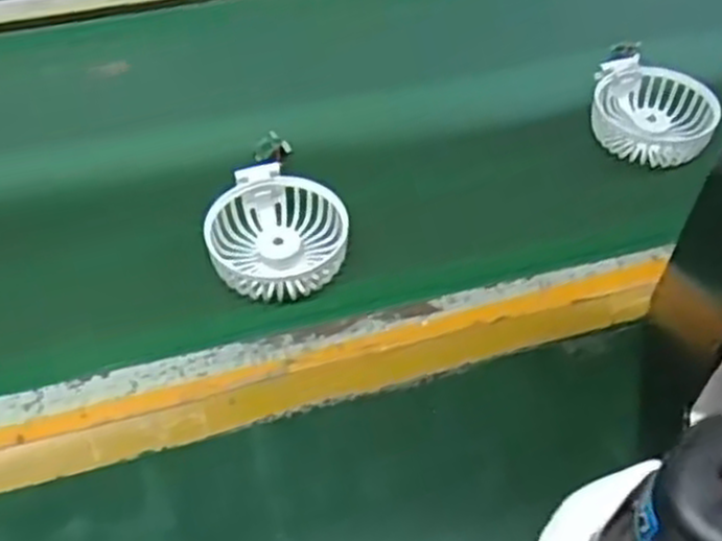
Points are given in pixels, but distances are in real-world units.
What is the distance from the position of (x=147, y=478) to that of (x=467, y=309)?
208mm

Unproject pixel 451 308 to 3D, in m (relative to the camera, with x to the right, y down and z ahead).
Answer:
(0.056, 0.023, 0.512)

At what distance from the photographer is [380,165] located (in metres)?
1.08

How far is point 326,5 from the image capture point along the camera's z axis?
990 millimetres

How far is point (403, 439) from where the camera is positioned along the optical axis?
17.92 inches

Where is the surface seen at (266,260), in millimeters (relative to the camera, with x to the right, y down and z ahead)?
(-60, -6, 531)

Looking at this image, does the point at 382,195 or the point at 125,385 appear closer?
the point at 125,385

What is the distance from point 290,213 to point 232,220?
0.04 meters

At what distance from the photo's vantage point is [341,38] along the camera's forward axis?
1014 millimetres

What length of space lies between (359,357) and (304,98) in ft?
1.98

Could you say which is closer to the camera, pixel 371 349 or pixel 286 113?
pixel 371 349

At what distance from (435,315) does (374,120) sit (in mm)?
599

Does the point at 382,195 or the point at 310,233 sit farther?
the point at 382,195

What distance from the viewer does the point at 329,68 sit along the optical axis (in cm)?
102.1

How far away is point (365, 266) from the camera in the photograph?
1125 mm

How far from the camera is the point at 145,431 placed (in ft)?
1.48

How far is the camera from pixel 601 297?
1.673ft

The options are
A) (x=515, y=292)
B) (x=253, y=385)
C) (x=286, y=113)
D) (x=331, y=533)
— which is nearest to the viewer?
(x=331, y=533)

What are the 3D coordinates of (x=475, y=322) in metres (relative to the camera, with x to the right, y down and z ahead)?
(0.069, 0.031, 0.502)

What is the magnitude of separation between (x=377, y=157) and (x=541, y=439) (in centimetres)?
67.7

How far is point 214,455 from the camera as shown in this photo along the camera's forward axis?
443 millimetres

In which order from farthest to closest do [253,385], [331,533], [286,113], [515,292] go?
[286,113] > [515,292] > [253,385] > [331,533]

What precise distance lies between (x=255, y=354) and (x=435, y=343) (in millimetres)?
106
